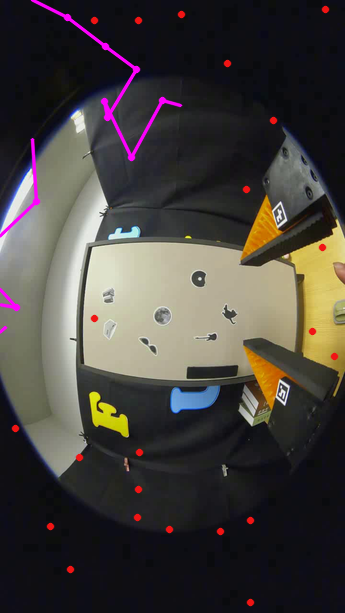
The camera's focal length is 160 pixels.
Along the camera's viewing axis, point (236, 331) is 0.370 meters out.
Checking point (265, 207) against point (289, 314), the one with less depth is point (265, 207).
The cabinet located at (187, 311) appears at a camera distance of 0.376 meters.
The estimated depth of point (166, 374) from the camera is 0.355 meters.
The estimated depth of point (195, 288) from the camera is 0.383 meters.
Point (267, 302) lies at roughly 0.382 meters from the camera.
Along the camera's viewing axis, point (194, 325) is 0.372 meters out.
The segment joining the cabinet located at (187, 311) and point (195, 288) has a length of 0.060 meters.
